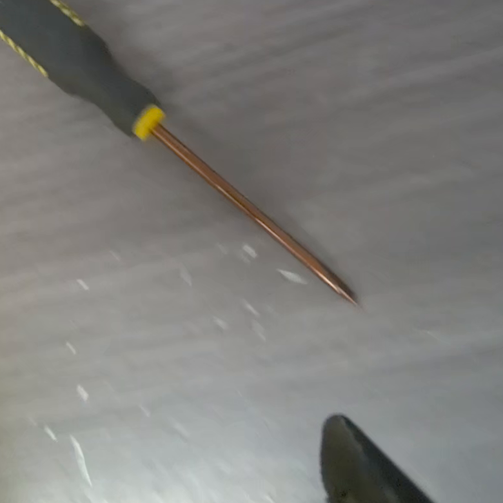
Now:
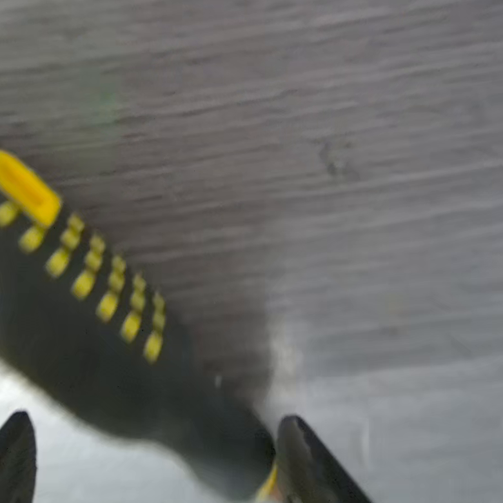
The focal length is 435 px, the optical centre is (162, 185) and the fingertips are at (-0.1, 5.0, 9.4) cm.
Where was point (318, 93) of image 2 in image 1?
out of view
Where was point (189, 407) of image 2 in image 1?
[110, 87]
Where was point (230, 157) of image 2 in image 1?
out of view
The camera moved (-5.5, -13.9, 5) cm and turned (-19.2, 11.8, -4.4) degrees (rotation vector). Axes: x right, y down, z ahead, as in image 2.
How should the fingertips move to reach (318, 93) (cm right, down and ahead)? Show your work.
Match in image 1: out of view, so can't triangulate
Depth ≈ 8.7 cm
Right of the camera ≈ 3.1 cm
Down from the camera ≈ -1.7 cm
From the fingertips = (right, down, depth) - fingertips = (3.1, -1.7, 8.7) - (-0.1, 5.0, 9.4) = (3.2, -6.7, -0.7) cm
Between the fingers? no
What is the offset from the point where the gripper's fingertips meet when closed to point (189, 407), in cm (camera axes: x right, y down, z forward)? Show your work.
Match in image 1: (110, 87)
Lens distortion: small
Corrected for the turn = (110, 87) rotated by (19.2, -11.8, 4.4) degrees = (15, -105)
Disparity in y = -105 - 407 = -512 px
Pixels from centre = -105 - 185 = -290 px
Depth = (focal length × move down - pixels from centre × move ahead) / disparity = (435 × (-13.9) - (-290) × 5) / (-512) = (-6046.5 - (-1450)) / (-512) = -4596.5 / (-512) = 9.0 cm
Right of the camera ≈ 0.6 cm
Down from the camera ≈ 4.3 cm
From the fingertips = (right, down, depth) - fingertips = (0.6, 4.3, 9.0) - (-0.1, 5.0, 9.4) = (0.7, -0.7, -0.4) cm
Between the fingers? yes
